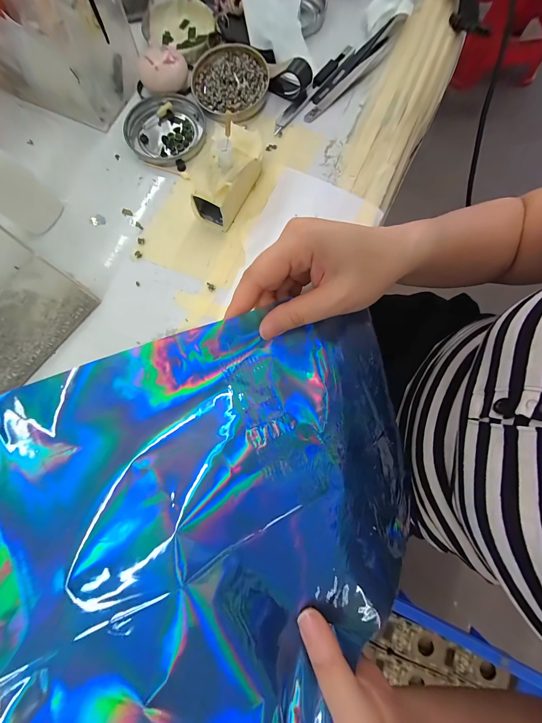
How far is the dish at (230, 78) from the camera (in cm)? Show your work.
Endpoints: (233, 43), (233, 123)
Actual size ≈ 8.2 cm
Size in pixels = 123 - 43 = 80 px
Focal length ≈ 270 px
Distance = focal length × actual size / size in pixels = 270 × 8.2 / 80 = 27.7 cm
